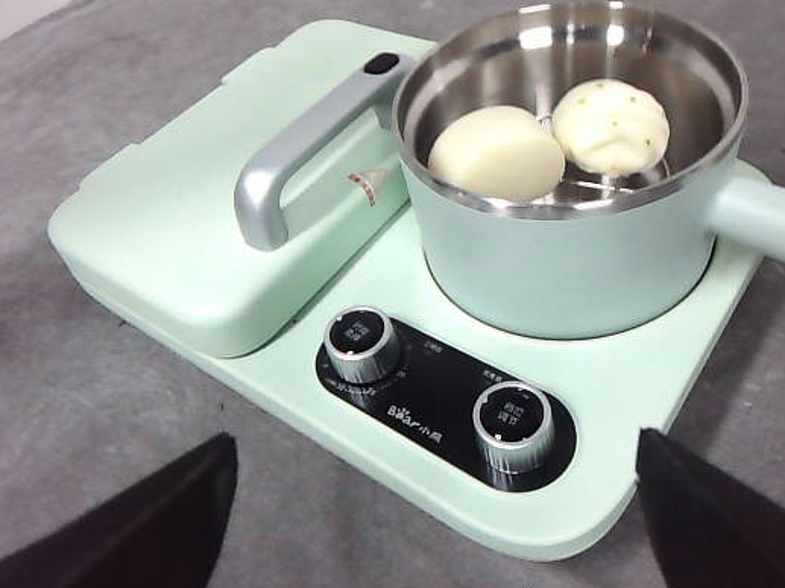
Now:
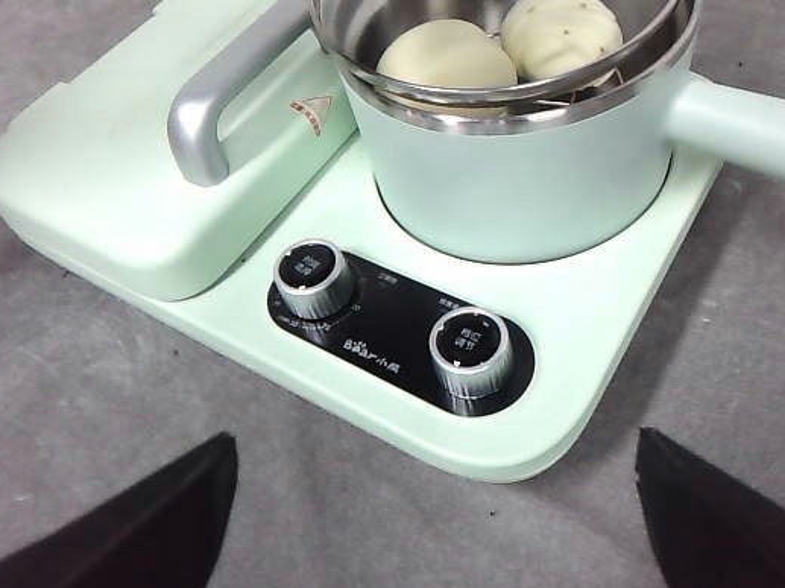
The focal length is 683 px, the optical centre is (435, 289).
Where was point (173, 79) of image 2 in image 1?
[239, 147]
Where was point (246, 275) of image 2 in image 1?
[297, 337]
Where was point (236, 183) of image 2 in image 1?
[293, 248]
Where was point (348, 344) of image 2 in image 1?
[392, 410]
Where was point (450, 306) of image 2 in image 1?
[494, 378]
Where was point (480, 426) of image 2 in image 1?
[519, 501]
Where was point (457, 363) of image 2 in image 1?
[499, 437]
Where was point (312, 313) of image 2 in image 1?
[358, 378]
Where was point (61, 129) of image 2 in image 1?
[132, 189]
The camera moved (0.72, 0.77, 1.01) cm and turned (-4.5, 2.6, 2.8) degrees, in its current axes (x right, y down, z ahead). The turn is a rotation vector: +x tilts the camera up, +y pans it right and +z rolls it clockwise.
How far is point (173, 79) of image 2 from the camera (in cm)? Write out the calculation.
Same point in image 1: (239, 147)
Lens distortion: small
Without the rotation = (239, 147) rotated by (4.5, -2.6, -2.8) degrees = (192, 98)
Parallax in x = 192 - 173 = 19 px
Pixels from centre = 192 - 435 = -243 px
Depth = (focal length * move right - pixels from centre * move ahead) / parallax = (683 * 0.72 - (-243) * 1.01) / 19 = (491.76 - (-245.43)) / 19 = 737.19 / 19 = 38.8 cm
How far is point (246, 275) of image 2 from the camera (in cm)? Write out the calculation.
Same point in image 1: (297, 337)
Lens distortion: small
Without the rotation = (297, 337) rotated by (4.5, -2.6, -2.8) degrees = (266, 291)
Parallax in x = 266 - 246 = 20 px
Pixels from centre = 266 - 435 = -169 px
Depth = (focal length * move right - pixels from centre * move ahead) / parallax = (683 * 0.72 - (-169) * 1.01) / 20 = (491.76 - (-170.69)) / 20 = 662.45 / 20 = 33.1 cm
